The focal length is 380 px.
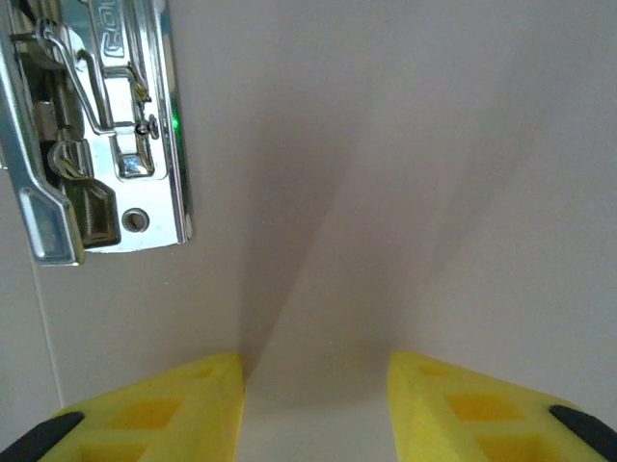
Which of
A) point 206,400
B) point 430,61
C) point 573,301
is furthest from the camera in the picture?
point 573,301

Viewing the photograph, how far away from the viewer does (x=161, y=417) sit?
0.238ft

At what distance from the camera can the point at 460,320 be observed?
4.25 inches

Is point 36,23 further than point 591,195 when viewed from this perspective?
No

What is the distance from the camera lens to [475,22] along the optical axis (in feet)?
0.30

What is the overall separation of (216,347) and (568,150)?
4.25 inches

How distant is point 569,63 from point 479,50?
0.03 metres

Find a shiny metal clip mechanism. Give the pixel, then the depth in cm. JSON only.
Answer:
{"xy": [95, 124], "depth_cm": 8.2}

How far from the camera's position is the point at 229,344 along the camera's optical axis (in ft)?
0.33

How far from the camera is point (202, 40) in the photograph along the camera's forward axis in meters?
0.08

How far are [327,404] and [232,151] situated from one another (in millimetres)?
75

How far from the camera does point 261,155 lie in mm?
91

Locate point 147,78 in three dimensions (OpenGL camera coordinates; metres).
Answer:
(-0.036, 0.034, -0.083)

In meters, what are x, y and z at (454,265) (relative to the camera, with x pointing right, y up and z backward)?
(0.040, -0.009, -0.104)

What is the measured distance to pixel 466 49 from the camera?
0.301 feet

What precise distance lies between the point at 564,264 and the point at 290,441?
3.71 inches

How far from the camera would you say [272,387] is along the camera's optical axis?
0.10m

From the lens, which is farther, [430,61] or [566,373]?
[566,373]
